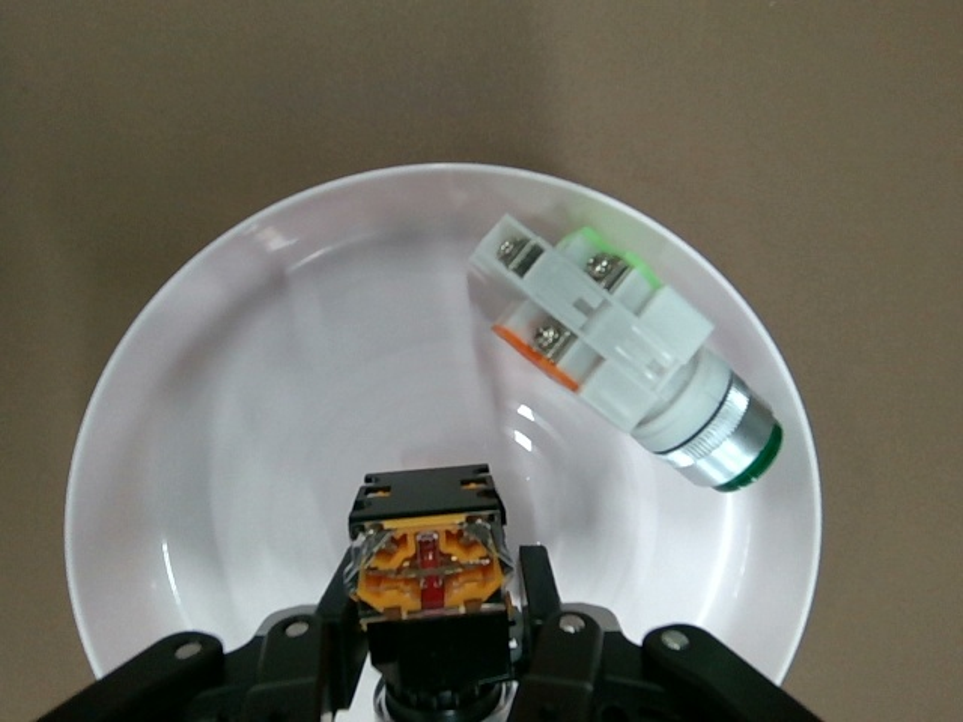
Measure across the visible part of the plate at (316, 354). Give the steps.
True span ≈ 17.1 cm
Opposite edges: (84, 417), (806, 424)
Span in the image = sqrt((806 - 84)^2 + (424 - 417)^2) = 722 px
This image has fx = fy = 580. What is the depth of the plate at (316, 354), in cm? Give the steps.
Depth = focal length * true span / span in the image = 580 * 17.1 / 722 = 13.7 cm
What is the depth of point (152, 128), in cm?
14.4
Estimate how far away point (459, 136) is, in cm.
14.9
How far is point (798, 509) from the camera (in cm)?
14.9
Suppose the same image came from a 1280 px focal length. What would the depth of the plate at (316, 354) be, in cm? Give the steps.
Depth = focal length * true span / span in the image = 1280 * 17.1 / 722 = 30.3 cm
